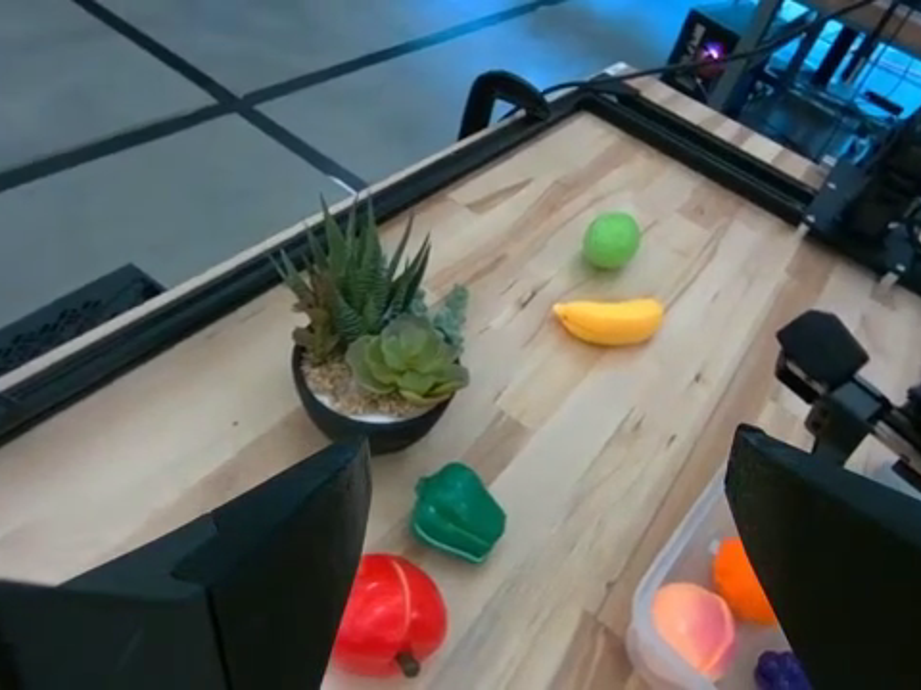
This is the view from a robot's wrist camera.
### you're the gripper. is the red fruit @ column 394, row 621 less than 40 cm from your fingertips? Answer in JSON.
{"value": true}

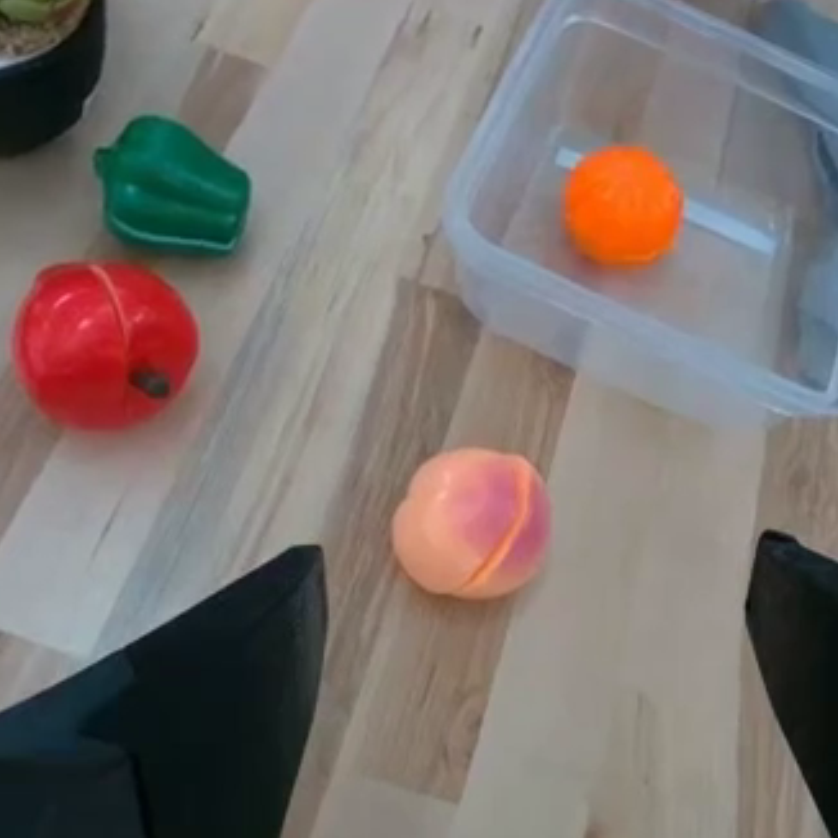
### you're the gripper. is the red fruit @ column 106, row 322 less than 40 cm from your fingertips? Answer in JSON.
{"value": true}

